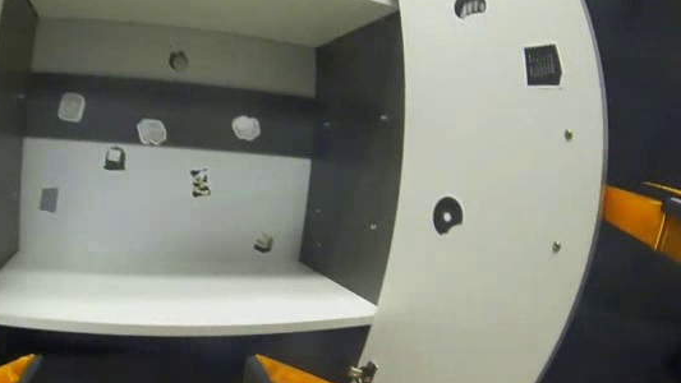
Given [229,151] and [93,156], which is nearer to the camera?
[93,156]

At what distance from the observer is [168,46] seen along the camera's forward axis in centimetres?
55.5

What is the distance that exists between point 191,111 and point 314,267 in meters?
0.34

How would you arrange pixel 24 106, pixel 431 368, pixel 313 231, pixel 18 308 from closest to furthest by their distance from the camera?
pixel 18 308
pixel 431 368
pixel 24 106
pixel 313 231

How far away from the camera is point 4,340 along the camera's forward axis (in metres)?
0.34

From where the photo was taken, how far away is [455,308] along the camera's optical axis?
0.37 meters

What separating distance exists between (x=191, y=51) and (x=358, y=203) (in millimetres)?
362

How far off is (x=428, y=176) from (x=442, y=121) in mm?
65

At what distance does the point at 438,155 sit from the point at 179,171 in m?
0.38

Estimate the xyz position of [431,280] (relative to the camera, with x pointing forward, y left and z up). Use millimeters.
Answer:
(406, -99, -97)

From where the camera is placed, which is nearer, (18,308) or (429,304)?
(18,308)

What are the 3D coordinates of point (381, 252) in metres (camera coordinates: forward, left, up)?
(0.501, -0.054, -0.081)

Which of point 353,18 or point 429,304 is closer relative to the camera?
point 429,304

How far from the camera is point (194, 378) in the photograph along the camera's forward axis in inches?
19.91

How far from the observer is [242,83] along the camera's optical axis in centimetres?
61.8

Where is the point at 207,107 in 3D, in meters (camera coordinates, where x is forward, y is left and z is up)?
(0.595, 0.199, 0.148)

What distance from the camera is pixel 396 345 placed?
0.42 m

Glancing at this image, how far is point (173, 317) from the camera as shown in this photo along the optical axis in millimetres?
359

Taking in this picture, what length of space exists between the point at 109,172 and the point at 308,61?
392 mm

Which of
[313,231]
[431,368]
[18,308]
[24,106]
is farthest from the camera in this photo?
[313,231]

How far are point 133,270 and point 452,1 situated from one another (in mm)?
547

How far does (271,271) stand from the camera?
0.60m

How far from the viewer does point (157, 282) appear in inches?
17.94
